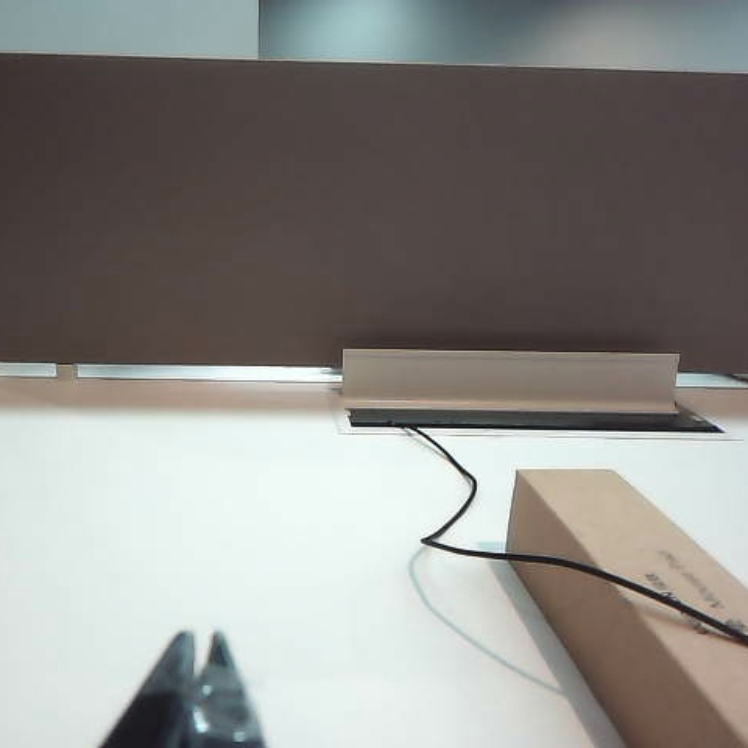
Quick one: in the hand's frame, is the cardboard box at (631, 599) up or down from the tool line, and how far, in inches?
It's 6.9 in down.

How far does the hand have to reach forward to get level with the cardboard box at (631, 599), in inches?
7.1 in along the approach axis.

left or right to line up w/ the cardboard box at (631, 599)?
Going by the photo, right.

